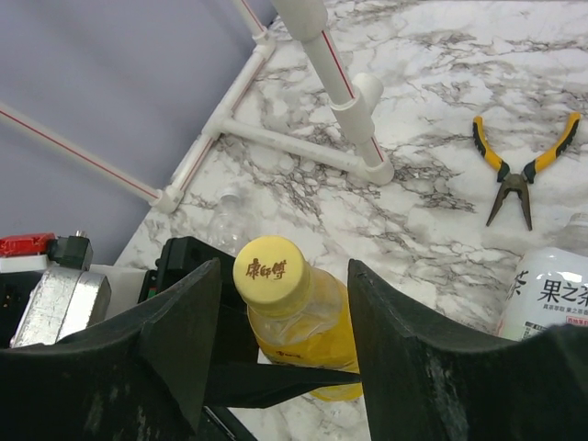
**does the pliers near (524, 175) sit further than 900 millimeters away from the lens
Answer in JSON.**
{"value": false}

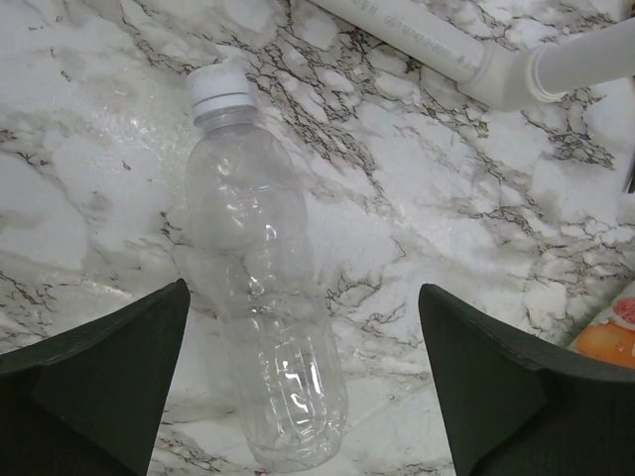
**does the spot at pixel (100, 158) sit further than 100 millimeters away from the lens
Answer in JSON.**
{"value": true}

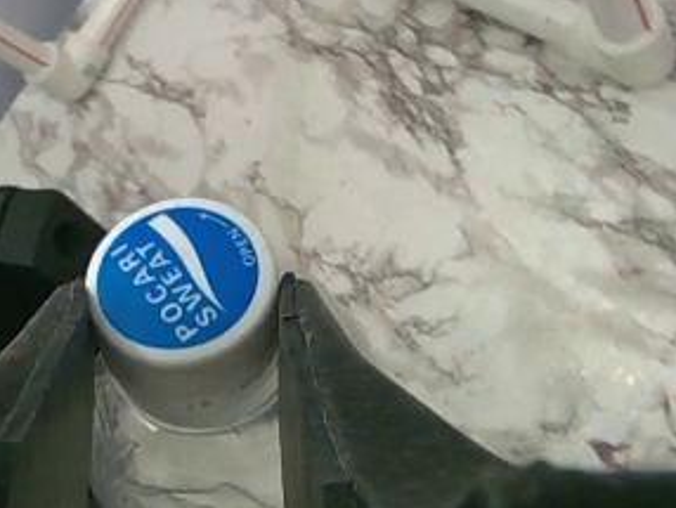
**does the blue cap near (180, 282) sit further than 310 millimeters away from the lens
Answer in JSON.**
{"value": false}

